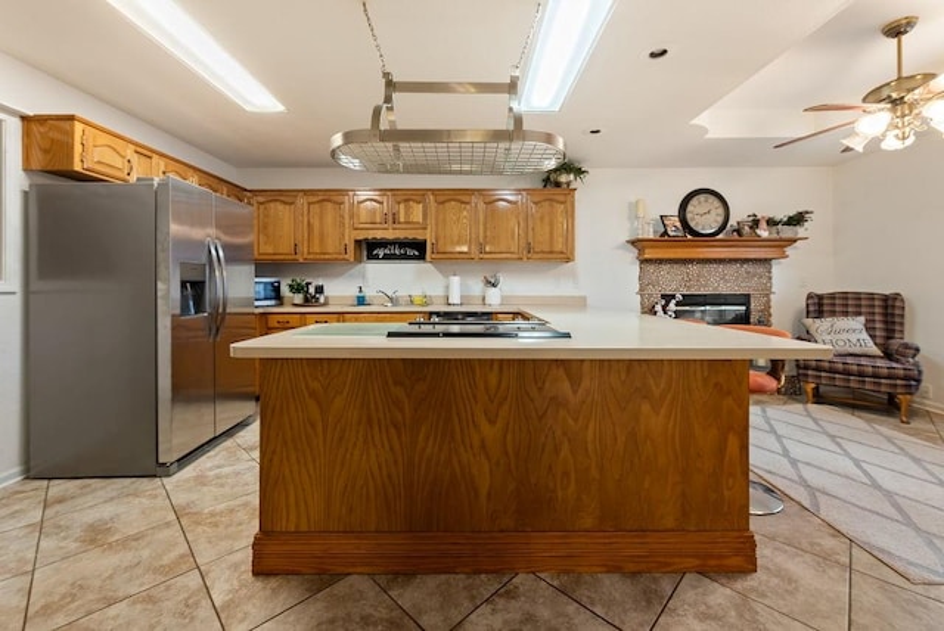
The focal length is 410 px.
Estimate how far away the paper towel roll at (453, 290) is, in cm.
430.5
